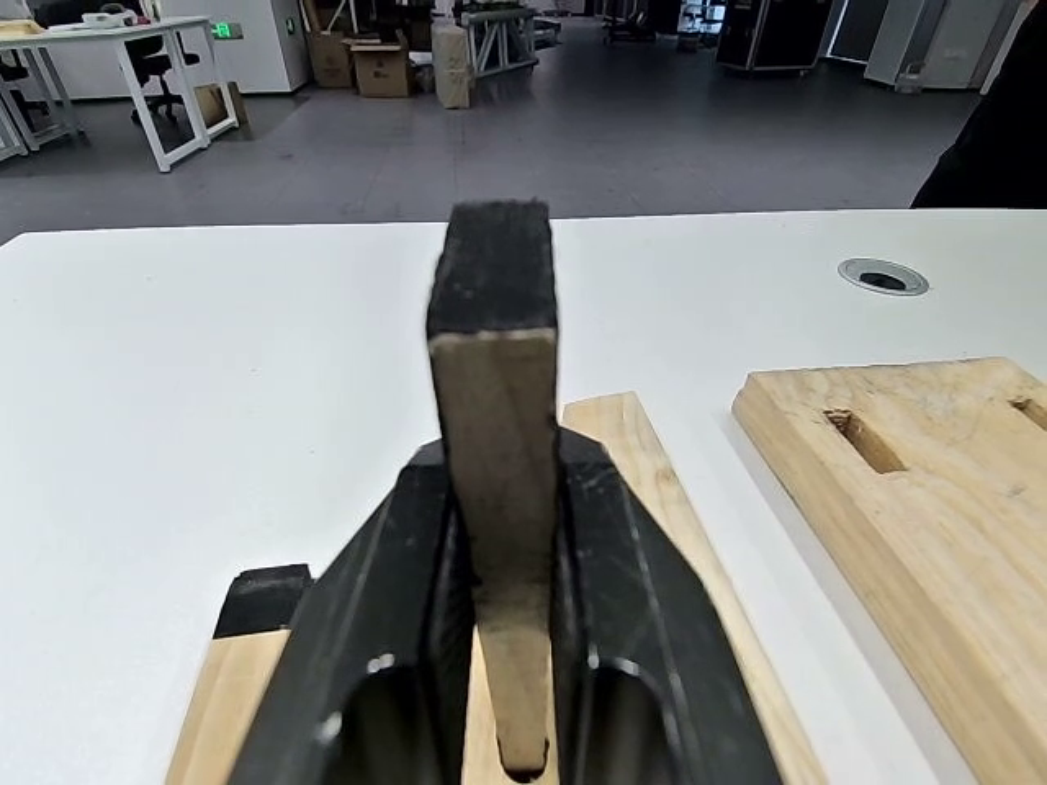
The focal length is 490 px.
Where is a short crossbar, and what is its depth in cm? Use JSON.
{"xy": [494, 394], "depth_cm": 5.7}
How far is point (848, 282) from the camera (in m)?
0.321
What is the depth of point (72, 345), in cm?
26.1
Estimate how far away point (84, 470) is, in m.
0.202
